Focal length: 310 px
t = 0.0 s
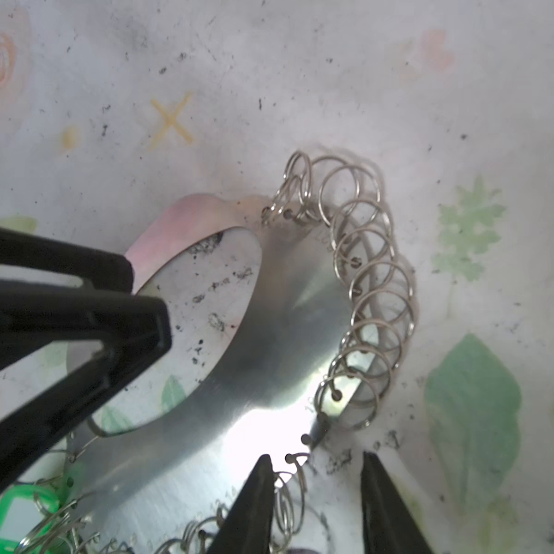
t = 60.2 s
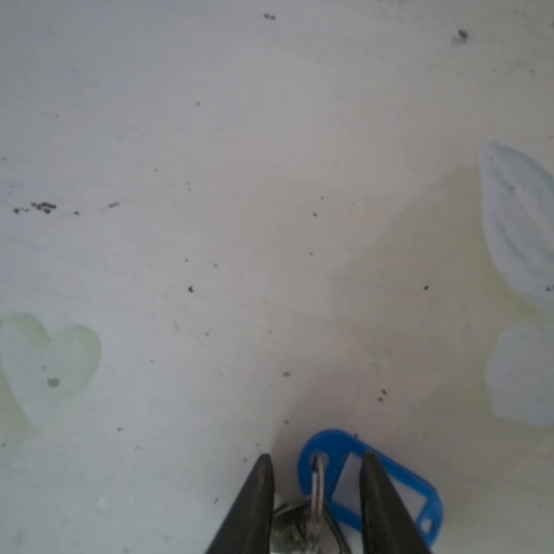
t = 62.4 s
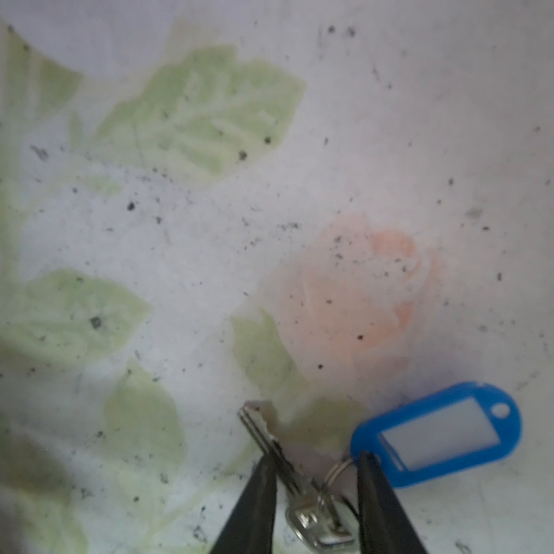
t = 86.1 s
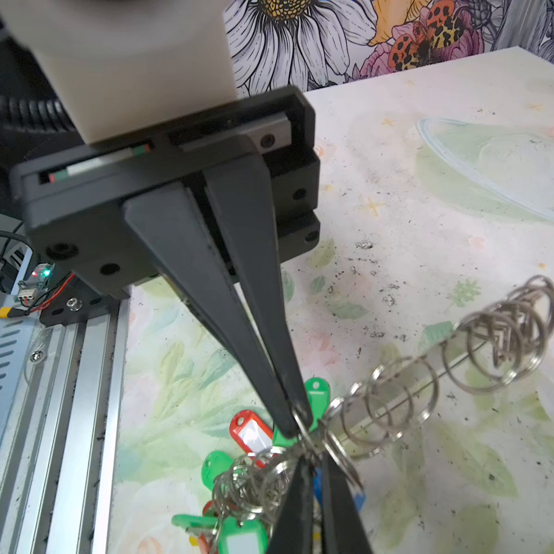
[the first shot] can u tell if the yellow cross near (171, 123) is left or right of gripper left
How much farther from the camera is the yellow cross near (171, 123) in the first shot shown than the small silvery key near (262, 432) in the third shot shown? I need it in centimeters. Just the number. 5.0
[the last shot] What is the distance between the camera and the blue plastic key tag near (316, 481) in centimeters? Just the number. 7.7
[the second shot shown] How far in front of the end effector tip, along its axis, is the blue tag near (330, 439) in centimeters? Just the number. 0.8
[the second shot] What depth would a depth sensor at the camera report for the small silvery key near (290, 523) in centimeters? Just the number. 9.5
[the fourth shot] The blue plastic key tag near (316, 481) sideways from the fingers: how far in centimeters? right by 0.1
